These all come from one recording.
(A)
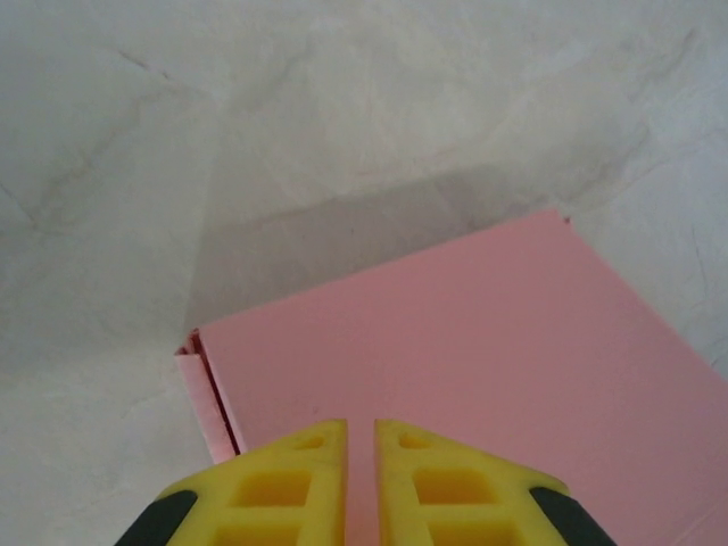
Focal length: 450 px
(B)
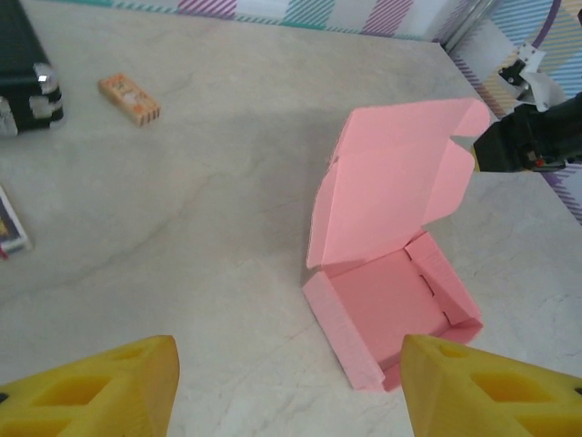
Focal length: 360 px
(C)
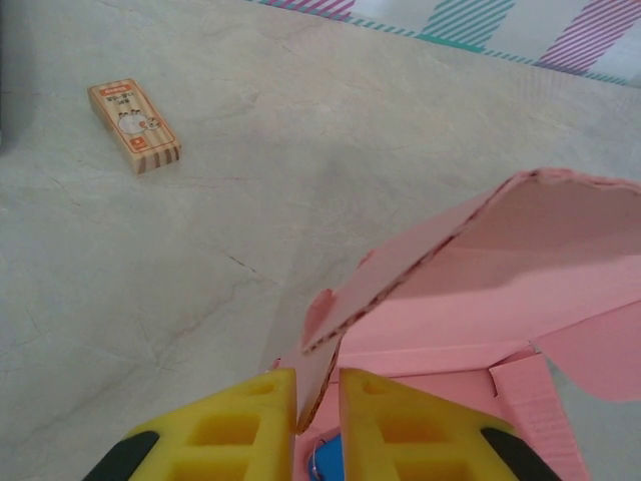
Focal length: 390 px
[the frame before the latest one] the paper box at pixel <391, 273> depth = 390 millimetres
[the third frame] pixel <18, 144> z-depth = 219 millimetres
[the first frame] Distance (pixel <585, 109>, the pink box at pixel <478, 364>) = 190 millimetres
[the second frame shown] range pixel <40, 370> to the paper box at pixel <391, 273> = 322 millimetres
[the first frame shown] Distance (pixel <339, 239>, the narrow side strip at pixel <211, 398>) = 82 millimetres
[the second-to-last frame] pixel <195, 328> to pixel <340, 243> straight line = 142 millimetres
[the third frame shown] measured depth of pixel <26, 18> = 262 millimetres
